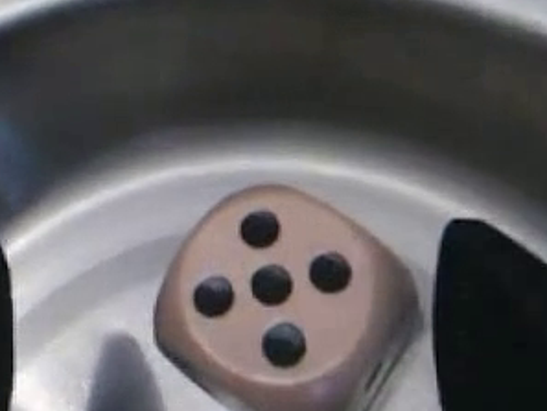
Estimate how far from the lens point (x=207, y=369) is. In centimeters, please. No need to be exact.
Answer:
13 cm
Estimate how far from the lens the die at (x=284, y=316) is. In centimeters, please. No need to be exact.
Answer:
13 cm
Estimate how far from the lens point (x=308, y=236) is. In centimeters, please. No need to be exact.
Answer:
13 cm
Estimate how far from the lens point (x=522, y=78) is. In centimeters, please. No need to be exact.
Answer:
13 cm
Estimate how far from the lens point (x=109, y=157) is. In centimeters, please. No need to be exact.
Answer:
16 cm
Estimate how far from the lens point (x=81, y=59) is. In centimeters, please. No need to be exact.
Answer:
15 cm
